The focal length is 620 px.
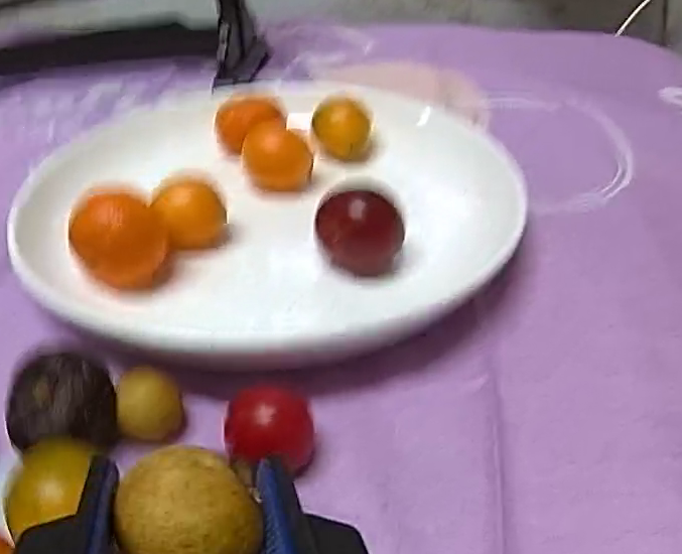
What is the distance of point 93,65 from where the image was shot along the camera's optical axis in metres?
0.51

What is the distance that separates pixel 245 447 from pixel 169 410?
0.115 ft

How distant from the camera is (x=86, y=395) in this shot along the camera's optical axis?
0.620 ft

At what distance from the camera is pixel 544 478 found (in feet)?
0.63

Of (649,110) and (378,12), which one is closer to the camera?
(649,110)

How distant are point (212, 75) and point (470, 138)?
27.3 centimetres

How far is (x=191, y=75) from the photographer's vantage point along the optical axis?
0.52 meters

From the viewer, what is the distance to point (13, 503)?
0.496 ft

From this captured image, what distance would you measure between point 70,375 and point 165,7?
41.95 inches

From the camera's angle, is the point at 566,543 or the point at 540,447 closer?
the point at 566,543

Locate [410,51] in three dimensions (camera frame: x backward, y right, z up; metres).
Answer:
(-0.513, 0.067, 0.193)

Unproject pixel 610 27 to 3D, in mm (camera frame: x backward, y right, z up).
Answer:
(-1011, 523, 455)

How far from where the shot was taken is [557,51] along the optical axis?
0.51 metres

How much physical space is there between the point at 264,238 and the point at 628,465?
0.20m

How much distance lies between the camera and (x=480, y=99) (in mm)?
428

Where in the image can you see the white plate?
(453, 285)

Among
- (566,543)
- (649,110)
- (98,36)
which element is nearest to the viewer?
(566,543)

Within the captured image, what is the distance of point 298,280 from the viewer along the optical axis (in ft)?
0.91
